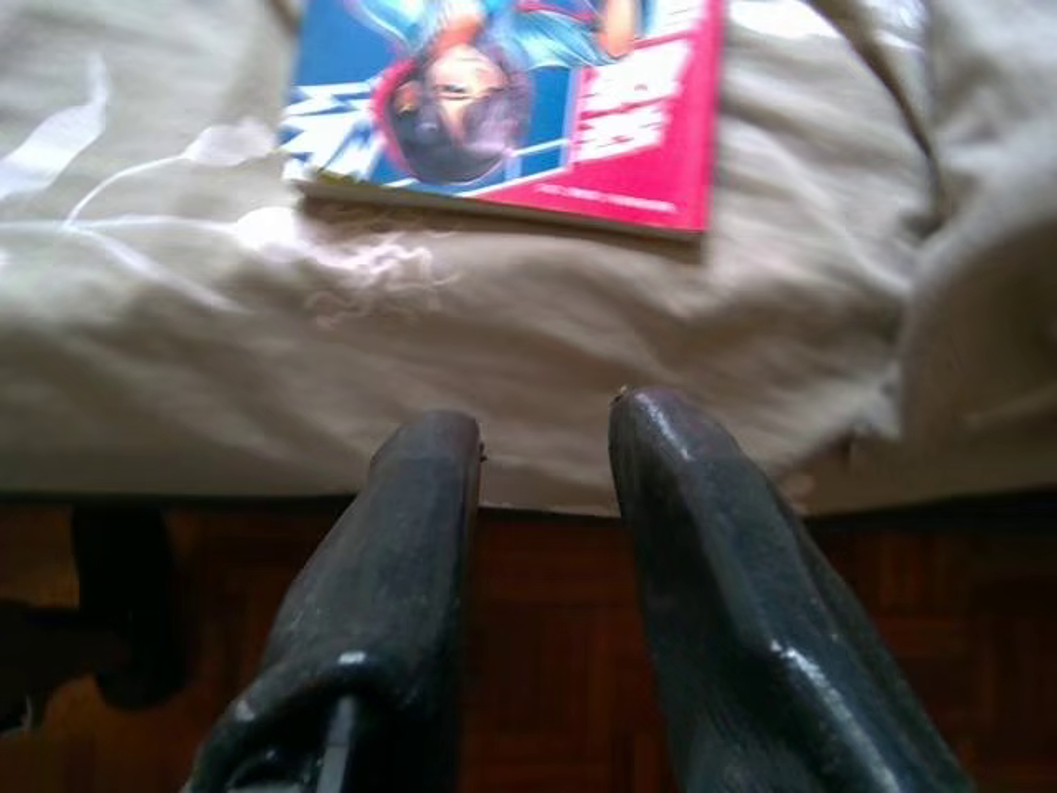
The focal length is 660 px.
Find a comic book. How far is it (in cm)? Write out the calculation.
Position in the image: (564, 108)
Edge pixels: (291, 91), (713, 118)
Size in pixels = √((713 - 291)² + (118 - 91)²) = 423 px
True size ≈ 15.0 cm
Distance from the camera = focal length × true size / size in pixels = 660 × 15.0 / 423 = 23.4 cm
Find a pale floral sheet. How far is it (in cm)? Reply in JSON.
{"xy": [210, 339], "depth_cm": 23.7}
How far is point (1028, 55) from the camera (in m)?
0.182
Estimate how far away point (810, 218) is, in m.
0.231
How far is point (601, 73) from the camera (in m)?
0.235
